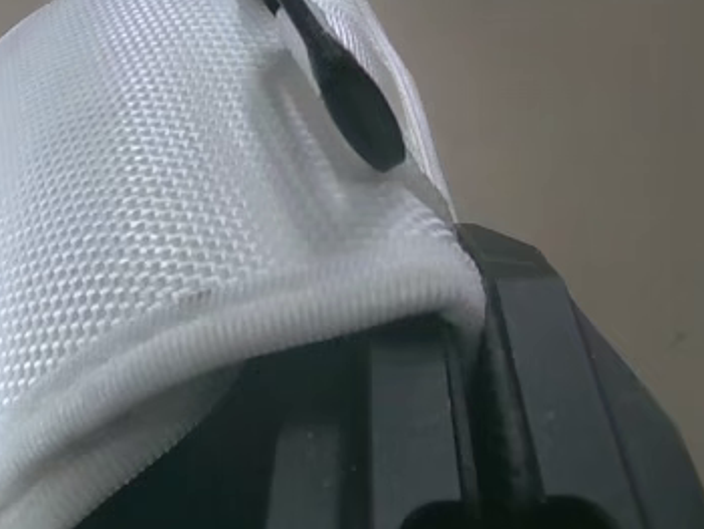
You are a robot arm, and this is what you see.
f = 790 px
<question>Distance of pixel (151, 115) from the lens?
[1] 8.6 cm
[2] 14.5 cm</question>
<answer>[1]</answer>
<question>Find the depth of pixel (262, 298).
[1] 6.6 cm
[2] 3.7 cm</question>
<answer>[1]</answer>
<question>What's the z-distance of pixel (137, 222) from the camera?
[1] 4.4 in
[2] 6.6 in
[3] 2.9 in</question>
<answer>[3]</answer>
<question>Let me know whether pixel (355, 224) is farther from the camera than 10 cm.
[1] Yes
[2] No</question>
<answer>[2]</answer>
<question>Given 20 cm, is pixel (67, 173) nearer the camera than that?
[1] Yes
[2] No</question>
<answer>[1]</answer>
